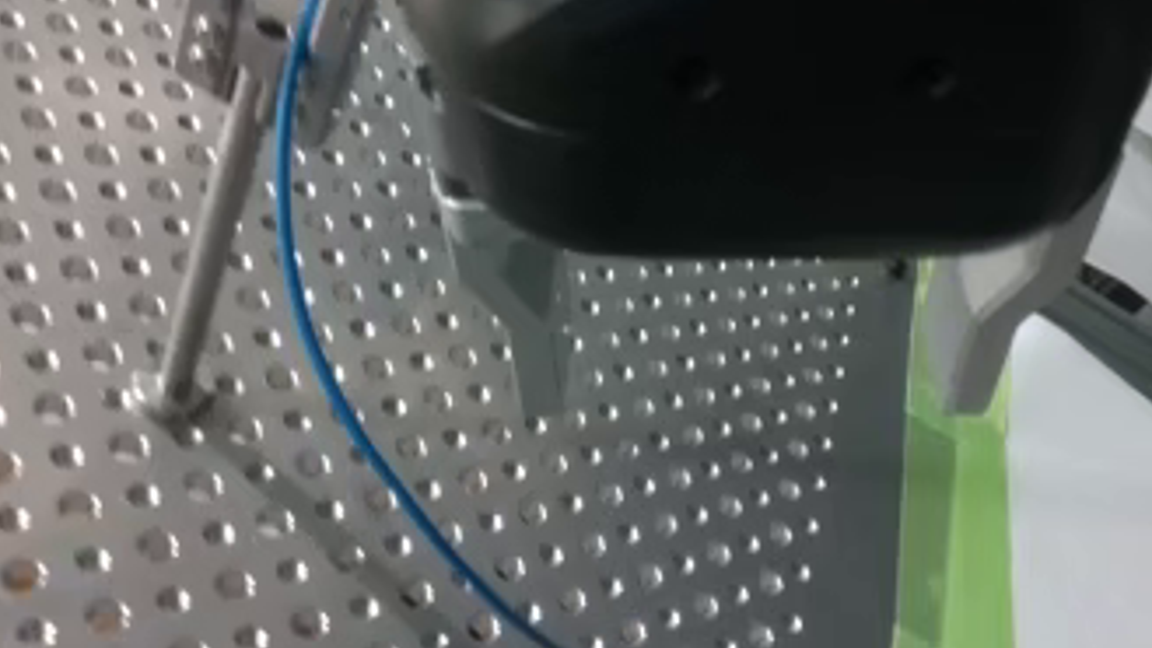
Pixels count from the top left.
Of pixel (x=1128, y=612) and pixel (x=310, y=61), pixel (x=310, y=61) is higher.
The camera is 26 centimeters above the work surface.
